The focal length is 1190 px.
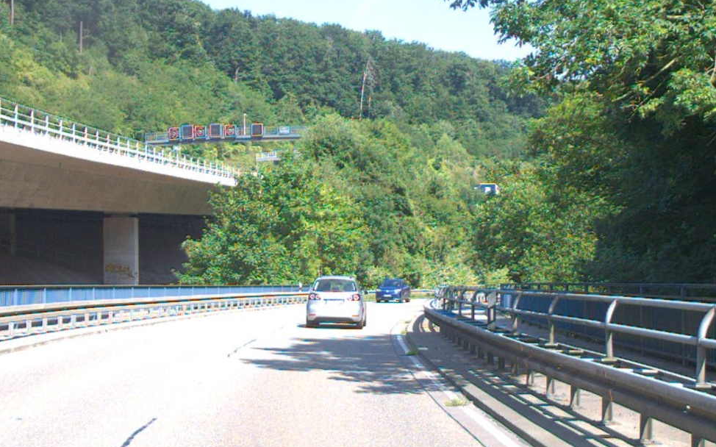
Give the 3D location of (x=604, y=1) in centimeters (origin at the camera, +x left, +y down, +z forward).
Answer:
(-264, -227, 1299)

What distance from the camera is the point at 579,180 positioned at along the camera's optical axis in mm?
33594

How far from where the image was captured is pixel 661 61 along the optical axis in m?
15.4

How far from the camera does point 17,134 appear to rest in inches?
2012

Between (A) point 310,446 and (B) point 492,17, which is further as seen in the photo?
(B) point 492,17

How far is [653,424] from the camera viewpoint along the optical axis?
10.4 meters

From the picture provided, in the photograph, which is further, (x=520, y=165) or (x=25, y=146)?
(x=520, y=165)

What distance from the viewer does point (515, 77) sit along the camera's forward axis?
12.6m

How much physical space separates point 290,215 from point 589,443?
2532 inches

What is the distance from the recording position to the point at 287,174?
74.9 meters

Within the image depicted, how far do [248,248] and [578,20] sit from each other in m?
55.2

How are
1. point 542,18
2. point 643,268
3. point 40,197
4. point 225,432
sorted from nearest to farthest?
1. point 225,432
2. point 542,18
3. point 643,268
4. point 40,197

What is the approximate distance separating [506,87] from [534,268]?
32.9 metres

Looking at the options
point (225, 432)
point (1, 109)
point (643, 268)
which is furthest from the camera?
point (1, 109)

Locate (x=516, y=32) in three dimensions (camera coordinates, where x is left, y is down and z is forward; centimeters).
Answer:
(-181, -209, 1383)

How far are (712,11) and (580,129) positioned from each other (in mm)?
16368

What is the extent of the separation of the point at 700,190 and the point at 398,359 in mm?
6447

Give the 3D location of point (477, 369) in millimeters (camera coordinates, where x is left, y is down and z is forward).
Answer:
(-1958, 2279, 19553)

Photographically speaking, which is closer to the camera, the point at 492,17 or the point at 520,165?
the point at 492,17

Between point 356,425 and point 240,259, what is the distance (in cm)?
5471

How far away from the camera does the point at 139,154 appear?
7552 centimetres

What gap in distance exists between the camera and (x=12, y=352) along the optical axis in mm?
21183

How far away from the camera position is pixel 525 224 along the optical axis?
47.8 m
